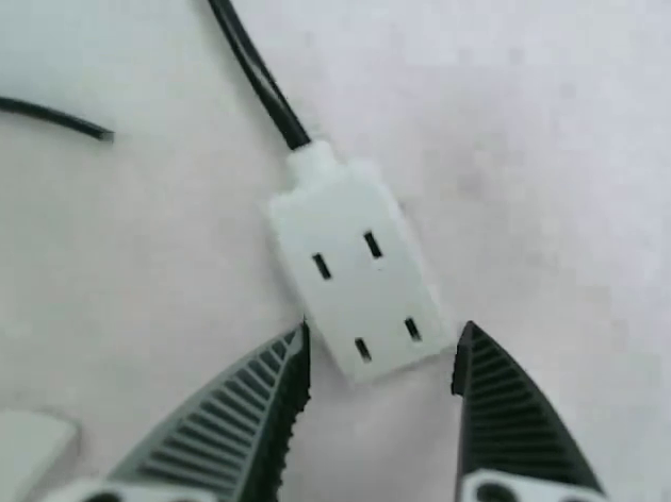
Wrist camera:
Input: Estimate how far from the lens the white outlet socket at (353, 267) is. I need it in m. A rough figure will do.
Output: 0.11 meters.
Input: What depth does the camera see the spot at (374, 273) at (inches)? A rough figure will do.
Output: 4 inches.
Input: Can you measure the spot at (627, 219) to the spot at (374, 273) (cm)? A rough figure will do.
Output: 6 centimeters.
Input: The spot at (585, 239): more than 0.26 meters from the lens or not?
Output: No.
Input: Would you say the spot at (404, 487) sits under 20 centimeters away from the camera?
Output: Yes.
